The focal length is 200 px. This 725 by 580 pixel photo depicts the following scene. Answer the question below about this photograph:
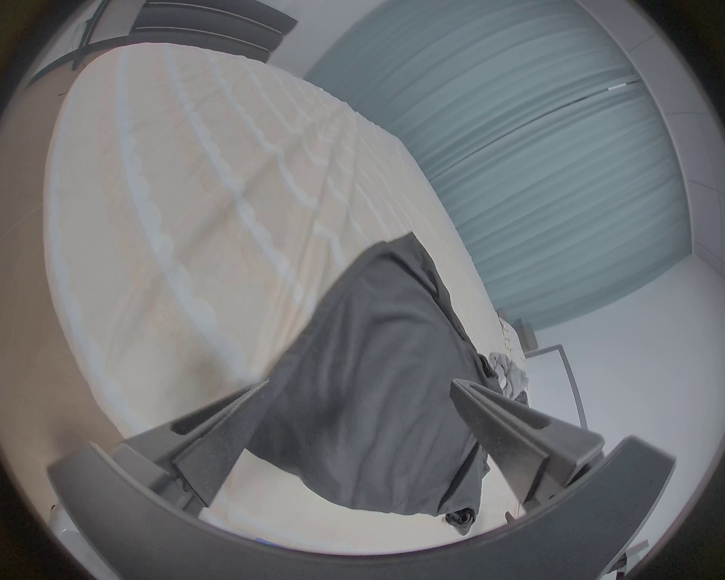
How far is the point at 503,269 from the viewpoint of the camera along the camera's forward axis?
4.590 ft

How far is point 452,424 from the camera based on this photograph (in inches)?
10.55

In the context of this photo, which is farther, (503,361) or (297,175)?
(503,361)

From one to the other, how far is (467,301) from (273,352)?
0.65 metres

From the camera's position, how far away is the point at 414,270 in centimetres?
33.2

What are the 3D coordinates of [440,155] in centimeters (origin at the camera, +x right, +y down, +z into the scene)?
(58.5, -100.3, 121.9)

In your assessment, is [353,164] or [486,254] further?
[486,254]

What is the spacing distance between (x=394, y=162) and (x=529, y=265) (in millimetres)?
1432

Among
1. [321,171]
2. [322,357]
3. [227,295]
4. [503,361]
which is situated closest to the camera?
[227,295]

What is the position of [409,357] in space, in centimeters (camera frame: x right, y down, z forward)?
(6.3, 8.9, 24.4)

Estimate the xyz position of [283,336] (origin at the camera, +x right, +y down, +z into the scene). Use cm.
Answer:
(-5.9, 3.5, 13.7)

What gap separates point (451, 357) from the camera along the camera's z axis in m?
0.35

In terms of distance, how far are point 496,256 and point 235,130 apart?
174.1 centimetres

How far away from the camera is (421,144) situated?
4.056 feet

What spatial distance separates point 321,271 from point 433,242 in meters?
0.45

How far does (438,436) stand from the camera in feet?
0.75

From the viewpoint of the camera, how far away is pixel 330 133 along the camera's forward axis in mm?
321

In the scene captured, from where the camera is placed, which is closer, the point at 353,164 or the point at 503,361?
the point at 353,164

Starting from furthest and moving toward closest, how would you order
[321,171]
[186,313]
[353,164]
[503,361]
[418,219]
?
[503,361], [418,219], [353,164], [321,171], [186,313]

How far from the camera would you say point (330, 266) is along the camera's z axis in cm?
19.8

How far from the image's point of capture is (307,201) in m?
0.20

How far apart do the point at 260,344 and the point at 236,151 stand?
19.3 cm

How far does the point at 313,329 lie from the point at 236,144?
20.8cm
